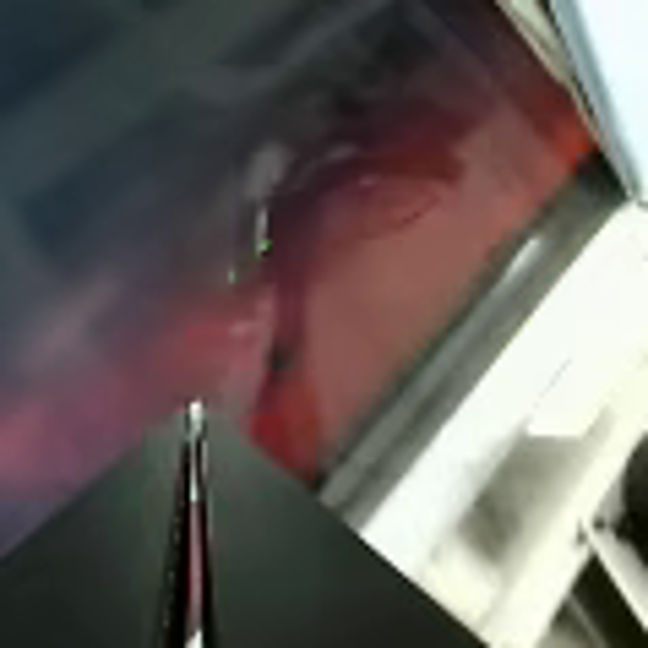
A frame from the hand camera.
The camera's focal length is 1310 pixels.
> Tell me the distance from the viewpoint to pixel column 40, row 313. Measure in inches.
It's roughly 23.5 inches from the lens.
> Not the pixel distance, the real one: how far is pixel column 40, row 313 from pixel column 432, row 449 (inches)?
Estimated: 10.1 inches.
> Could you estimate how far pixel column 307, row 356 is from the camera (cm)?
Roughly 70.3 centimetres from the viewpoint.
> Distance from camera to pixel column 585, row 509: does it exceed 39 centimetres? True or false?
True
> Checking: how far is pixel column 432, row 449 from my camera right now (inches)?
The depth is 29.6 inches.
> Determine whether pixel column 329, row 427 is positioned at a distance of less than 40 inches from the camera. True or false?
True
